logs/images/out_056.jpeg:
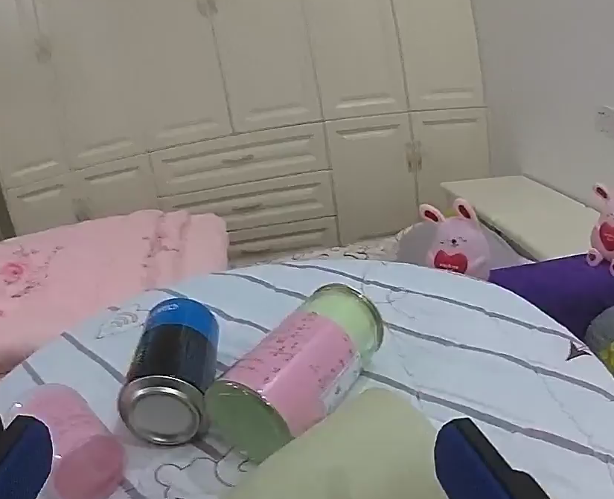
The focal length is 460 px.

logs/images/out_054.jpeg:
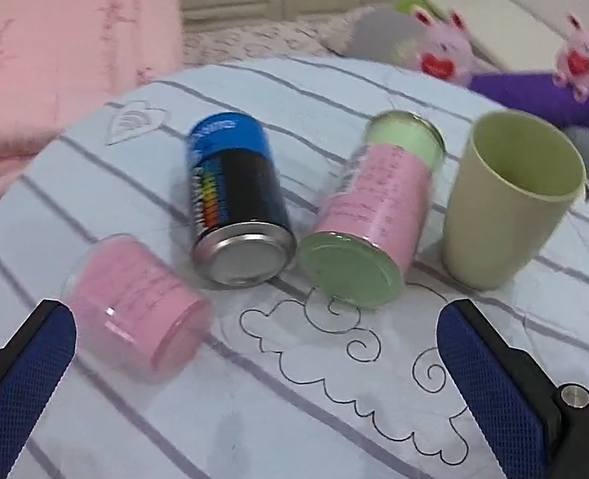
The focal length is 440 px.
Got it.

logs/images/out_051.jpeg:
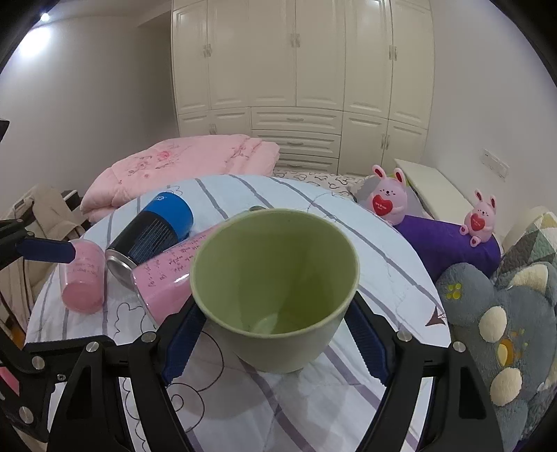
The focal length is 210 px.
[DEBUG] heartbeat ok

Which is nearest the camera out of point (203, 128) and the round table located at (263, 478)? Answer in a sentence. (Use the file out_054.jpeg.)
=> Of point (203, 128) and the round table located at (263, 478), the lower depth value goes to the round table located at (263, 478).
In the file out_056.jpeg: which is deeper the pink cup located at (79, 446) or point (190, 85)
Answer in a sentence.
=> For the pink cup located at (79, 446) versus point (190, 85), the deeper object is point (190, 85).
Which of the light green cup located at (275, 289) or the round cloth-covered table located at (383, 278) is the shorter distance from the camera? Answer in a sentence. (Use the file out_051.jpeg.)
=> The light green cup located at (275, 289) and the round cloth-covered table located at (383, 278) differ in depth, and the closer of them is the light green cup.
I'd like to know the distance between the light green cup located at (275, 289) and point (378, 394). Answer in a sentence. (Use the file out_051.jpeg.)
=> A string stretched from the light green cup located at (275, 289) to point (378, 394) would measure 0.1 m.
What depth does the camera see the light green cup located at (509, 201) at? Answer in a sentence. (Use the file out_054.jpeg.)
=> Measured from the camera, the light green cup located at (509, 201) is 0.2 m away.
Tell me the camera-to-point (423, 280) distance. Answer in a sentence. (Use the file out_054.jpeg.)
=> Point (423, 280) is at a depth of 0.3 m.
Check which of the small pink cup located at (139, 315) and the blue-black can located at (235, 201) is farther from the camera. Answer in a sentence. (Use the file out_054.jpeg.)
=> For the small pink cup located at (139, 315) versus the blue-black can located at (235, 201), the deeper object is the blue-black can.
